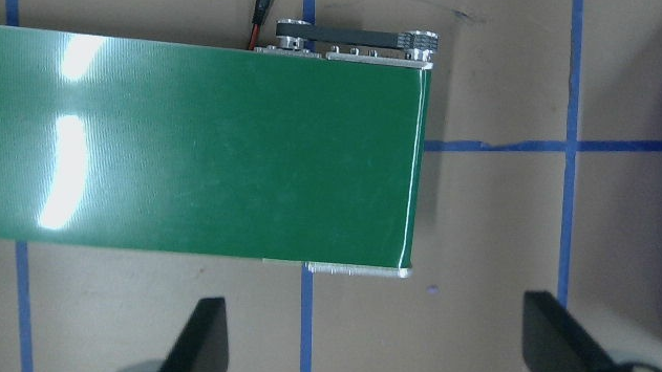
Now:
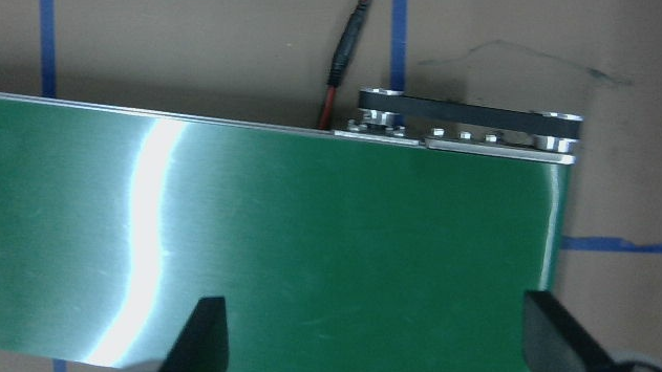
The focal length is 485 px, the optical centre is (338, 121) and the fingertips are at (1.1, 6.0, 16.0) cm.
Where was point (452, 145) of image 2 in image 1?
[345, 56]
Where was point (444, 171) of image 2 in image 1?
[339, 76]
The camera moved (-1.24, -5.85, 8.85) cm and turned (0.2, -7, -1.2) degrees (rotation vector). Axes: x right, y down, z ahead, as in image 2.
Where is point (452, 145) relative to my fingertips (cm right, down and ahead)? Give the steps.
Match in image 1: (345, 56)
Lens distortion: small
With the camera's turn undone = (345, 56) rotated by (-0.2, 7, 1.2) degrees = (406, 58)
Disparity in y = 58 - 145 = -87 px
Pixels from centre = 58 - 121 = -63 px
Depth = (focal length * move down - pixels from centre * move ahead) / disparity = (485 * (-5.85) - (-63) * 8.85) / (-87) = (-2837.25 - (-557.55)) / (-87) = -2279.7 / (-87) = 26.2 cm
Right of the camera = (x - centre x) * depth / focal length = (452 - 338) * 26.2 / 485 = 6.2 cm
Down from the camera = (y - centre y) * depth / focal length = (145 - 121) * 26.2 / 485 = 1.3 cm
From the fingertips = (right, down, depth) - fingertips = (6.2, 1.3, 26.2) - (1.1, 6.0, 16.0) = (5.1, -4.7, 10.2) cm
Between the fingers? no
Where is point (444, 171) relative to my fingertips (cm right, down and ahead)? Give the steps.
Match in image 1: (339, 76)
Lens distortion: small
With the camera's turn undone = (339, 76) rotated by (-0.2, 7, 1.2) degrees = (399, 78)
Disparity in y = 78 - 171 = -93 px
Pixels from centre = 78 - 121 = -43 px
Depth = (focal length * move down - pixels from centre * move ahead) / disparity = (485 * (-5.85) - (-43) * 8.85) / (-93) = (-2837.25 - (-380.55)) / (-93) = -2456.7 / (-93) = 26.4 cm
Right of the camera = (x - centre x) * depth / focal length = (444 - 338) * 26.4 / 485 = 5.8 cm
Down from the camera = (y - centre y) * depth / focal length = (171 - 121) * 26.4 / 485 = 2.7 cm
From the fingertips = (right, down, depth) - fingertips = (5.8, 2.7, 26.4) - (1.1, 6.0, 16.0) = (4.7, -3.3, 10.4) cm
Between the fingers? no
